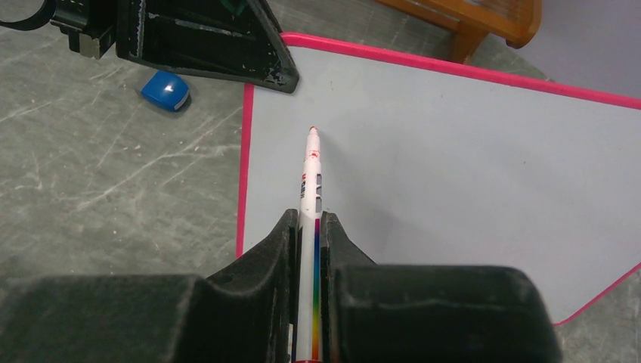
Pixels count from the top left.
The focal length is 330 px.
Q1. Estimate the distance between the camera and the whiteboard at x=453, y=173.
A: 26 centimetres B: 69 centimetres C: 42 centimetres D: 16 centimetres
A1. A

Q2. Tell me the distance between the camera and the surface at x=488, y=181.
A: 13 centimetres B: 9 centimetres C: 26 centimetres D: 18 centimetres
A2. C

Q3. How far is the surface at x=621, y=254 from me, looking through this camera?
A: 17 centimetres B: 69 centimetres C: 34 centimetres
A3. C

